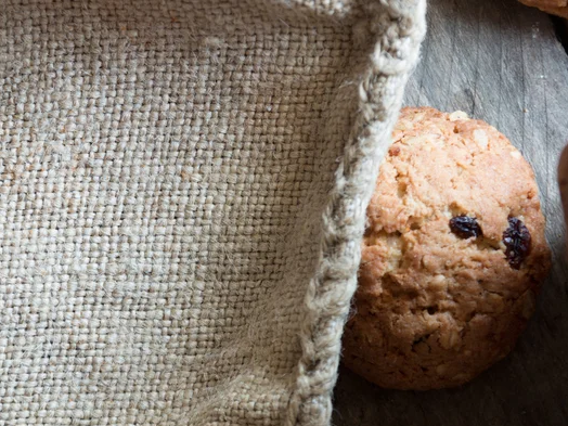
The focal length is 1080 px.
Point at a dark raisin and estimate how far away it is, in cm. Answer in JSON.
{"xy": [517, 243], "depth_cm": 24.3}
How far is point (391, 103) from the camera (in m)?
0.218
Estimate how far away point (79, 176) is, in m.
0.243
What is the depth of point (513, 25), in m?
0.282
